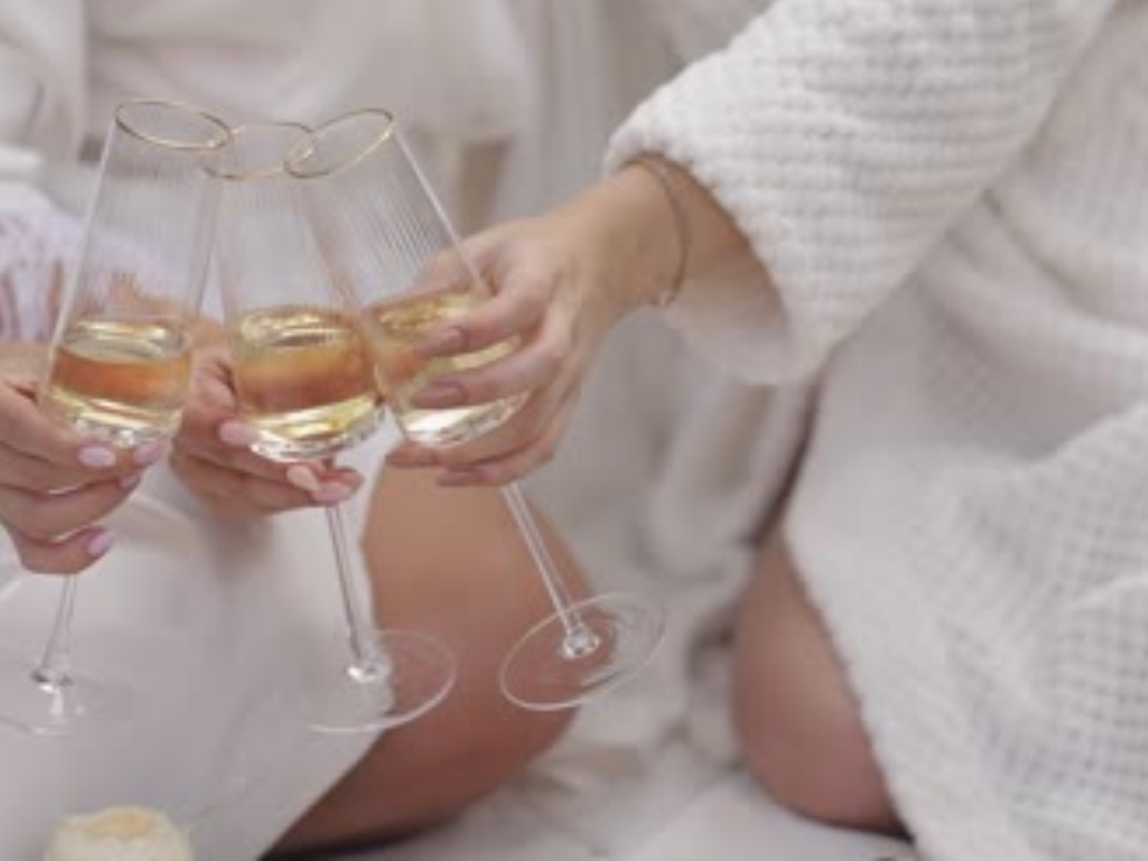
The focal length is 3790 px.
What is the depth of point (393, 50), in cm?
171.9
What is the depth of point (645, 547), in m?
1.84
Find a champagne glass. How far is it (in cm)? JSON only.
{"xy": [117, 369], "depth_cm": 135.4}
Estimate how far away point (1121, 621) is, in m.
1.53
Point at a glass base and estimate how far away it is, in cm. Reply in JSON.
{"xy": [40, 694], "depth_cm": 147.7}
